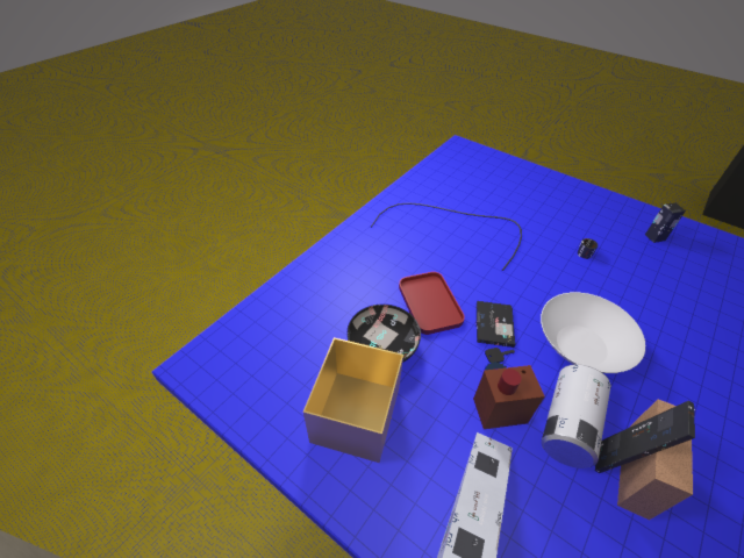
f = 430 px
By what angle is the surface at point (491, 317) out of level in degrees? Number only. 0
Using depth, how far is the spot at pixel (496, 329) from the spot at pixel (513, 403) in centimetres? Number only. 17.2
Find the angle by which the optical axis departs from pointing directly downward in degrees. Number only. 44
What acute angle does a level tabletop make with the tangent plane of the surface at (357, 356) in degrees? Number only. 90
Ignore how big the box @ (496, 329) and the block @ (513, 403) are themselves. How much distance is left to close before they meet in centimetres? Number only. 8.1
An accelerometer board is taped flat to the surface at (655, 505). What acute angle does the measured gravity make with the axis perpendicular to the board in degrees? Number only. 90
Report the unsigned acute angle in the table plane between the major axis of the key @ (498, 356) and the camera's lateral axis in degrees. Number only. 14
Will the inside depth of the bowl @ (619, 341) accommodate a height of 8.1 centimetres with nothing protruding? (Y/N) N
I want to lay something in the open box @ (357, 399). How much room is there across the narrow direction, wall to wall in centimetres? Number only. 9.3
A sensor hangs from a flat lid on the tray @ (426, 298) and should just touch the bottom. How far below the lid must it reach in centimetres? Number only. 1.0
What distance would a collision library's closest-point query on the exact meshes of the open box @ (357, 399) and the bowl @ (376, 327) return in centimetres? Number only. 1.1
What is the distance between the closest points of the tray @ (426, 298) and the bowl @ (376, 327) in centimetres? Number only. 1.4
